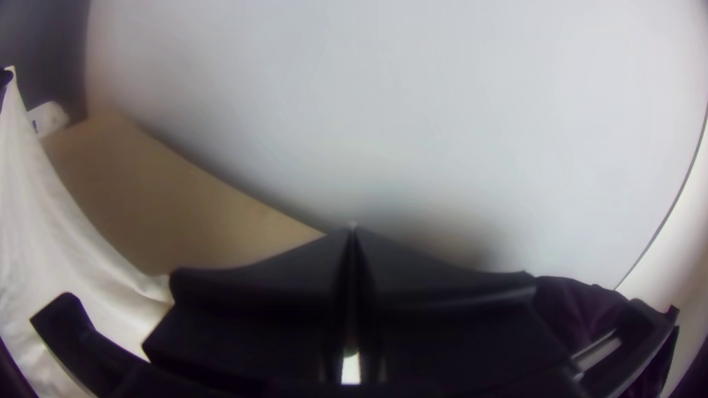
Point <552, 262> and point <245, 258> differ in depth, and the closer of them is point <245, 258>.
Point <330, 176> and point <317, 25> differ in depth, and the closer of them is point <317, 25>.
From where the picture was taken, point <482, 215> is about 17.6 in away.
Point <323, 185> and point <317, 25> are 11.6 in apart.
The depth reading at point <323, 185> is 20.0 in.
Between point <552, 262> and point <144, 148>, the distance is 36.4 in.
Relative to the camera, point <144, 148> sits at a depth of 16.4 in.
